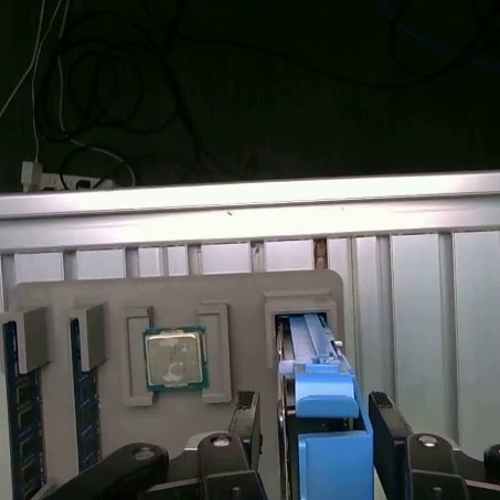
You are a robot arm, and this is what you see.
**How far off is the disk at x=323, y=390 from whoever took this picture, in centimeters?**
about 12.2 cm

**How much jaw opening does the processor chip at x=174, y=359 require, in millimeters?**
about 37 mm

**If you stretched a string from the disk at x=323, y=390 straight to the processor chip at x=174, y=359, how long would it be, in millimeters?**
about 158 mm

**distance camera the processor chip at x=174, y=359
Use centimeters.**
about 25.7 cm

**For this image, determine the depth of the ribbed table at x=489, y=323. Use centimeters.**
about 27.9 cm

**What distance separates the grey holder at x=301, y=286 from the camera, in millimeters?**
about 268 mm

